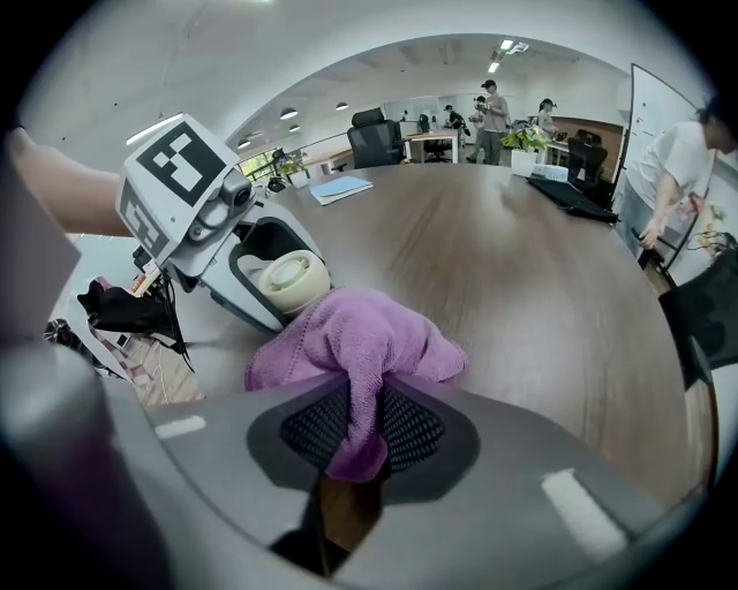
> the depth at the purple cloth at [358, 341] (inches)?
4.1 in from the camera.
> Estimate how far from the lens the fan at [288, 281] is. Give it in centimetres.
About 15.2 cm.
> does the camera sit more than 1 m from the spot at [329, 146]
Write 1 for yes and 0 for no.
1
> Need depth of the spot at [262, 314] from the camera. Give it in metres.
The spot at [262, 314] sits about 0.139 m away.
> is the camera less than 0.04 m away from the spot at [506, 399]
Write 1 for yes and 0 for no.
0
